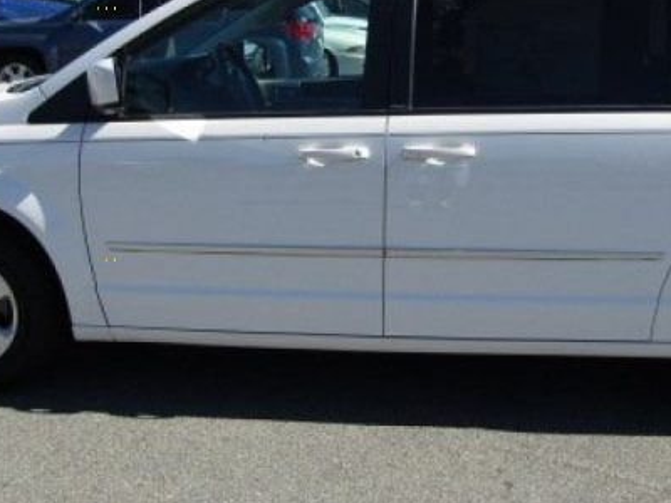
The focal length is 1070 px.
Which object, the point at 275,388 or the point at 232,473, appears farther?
the point at 275,388

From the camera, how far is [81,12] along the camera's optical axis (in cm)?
1450

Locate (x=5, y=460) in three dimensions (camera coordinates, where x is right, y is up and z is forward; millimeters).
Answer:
(-1177, -744, 4043)

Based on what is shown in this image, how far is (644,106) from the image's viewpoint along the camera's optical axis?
3.95 metres

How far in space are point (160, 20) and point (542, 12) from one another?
151 cm

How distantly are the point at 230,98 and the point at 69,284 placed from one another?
0.98 metres

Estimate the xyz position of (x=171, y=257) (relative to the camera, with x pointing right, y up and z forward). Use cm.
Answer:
(-64, -2, 428)

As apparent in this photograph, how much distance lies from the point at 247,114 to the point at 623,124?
1448 mm

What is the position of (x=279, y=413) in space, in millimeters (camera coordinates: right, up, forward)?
(-221, -649, 4421)

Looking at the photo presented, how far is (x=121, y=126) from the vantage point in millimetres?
4264

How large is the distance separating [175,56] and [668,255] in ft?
6.92

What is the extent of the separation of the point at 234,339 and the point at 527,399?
1263 millimetres

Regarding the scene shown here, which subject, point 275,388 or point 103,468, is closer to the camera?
point 103,468

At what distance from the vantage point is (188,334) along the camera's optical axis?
14.4 ft

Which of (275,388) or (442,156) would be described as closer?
(442,156)

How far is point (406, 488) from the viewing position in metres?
3.78

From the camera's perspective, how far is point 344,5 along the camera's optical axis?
13.9ft

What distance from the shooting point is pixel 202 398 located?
459 cm

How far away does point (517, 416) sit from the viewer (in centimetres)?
437

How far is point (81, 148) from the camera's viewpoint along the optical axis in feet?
14.0

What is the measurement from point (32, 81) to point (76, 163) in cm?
75
